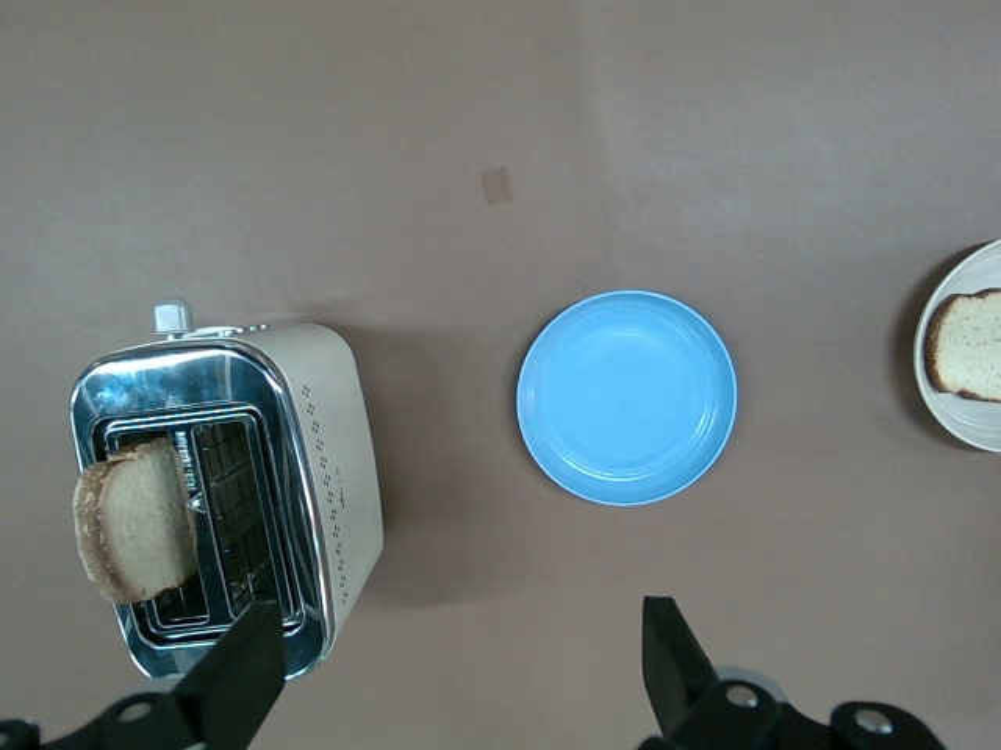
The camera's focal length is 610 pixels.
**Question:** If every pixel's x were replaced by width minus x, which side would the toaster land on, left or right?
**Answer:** right

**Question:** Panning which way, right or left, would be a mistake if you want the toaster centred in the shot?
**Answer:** right

